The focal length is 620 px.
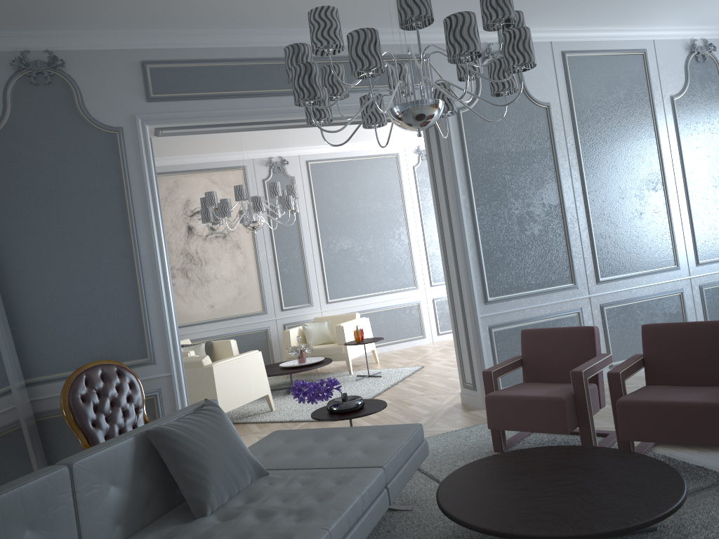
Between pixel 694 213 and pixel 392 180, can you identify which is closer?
pixel 694 213

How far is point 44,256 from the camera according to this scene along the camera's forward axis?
358 cm

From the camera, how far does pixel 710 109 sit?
5.34 meters

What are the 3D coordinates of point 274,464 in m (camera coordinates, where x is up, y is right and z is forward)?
(-0.86, -0.35, 2.61)

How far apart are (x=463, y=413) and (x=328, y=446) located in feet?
6.28

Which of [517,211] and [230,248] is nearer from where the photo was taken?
[517,211]

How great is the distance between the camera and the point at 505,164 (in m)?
4.64

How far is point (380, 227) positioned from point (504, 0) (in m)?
6.05

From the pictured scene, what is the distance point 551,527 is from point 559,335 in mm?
1748

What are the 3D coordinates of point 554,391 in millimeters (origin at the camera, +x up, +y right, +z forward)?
(-682, 997, 3185)

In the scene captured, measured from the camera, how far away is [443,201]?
4623 mm

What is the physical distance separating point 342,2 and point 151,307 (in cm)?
218

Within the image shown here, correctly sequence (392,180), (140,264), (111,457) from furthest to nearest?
(392,180) > (140,264) > (111,457)

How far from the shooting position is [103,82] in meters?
3.75

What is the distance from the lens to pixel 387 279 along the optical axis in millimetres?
8190

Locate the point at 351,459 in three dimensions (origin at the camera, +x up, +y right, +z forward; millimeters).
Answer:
(-815, -33, 2528)

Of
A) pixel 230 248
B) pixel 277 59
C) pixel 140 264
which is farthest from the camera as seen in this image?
pixel 230 248

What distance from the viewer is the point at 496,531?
1985mm

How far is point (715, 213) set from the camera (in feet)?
17.3

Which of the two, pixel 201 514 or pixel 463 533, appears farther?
pixel 463 533

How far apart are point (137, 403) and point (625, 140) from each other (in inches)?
162

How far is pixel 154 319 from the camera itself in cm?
376

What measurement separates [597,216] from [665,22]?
1.70 metres
